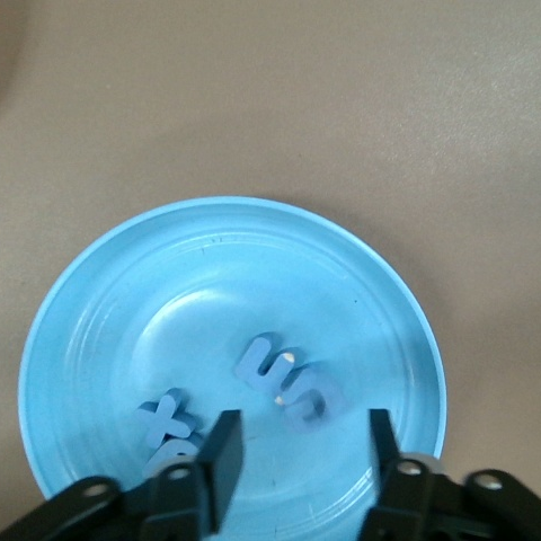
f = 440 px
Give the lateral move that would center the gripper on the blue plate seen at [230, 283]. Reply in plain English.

For the blue plate seen at [230, 283]: 0.039 m to the left.

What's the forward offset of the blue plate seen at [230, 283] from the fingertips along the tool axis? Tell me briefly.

0.058 m from the fingertips.

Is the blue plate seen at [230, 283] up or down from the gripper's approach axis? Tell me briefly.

Shift up.

